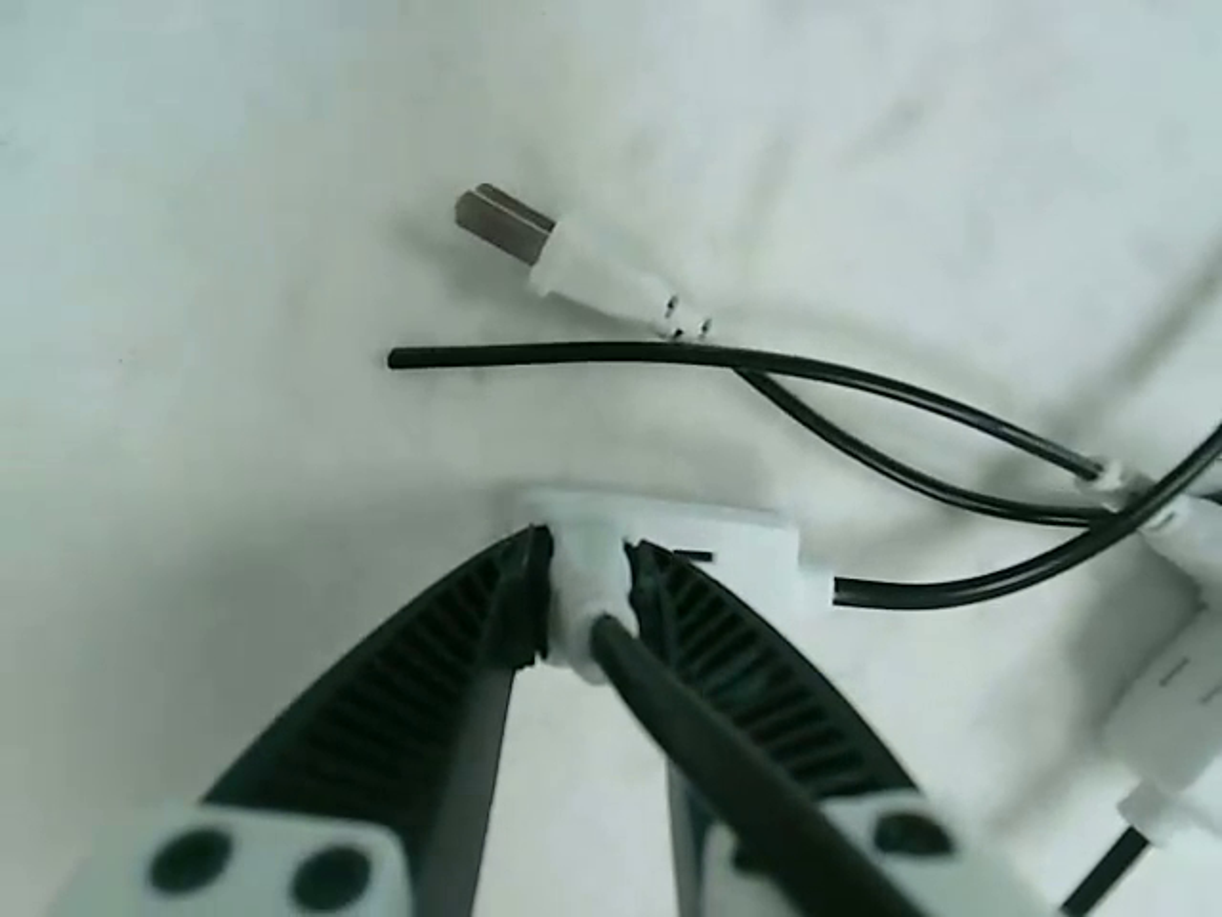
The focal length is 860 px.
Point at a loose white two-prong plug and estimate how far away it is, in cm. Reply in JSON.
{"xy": [583, 264], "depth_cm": 16.8}
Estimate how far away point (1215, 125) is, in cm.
16.8
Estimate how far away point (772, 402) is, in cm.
17.0
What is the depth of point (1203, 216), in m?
0.17
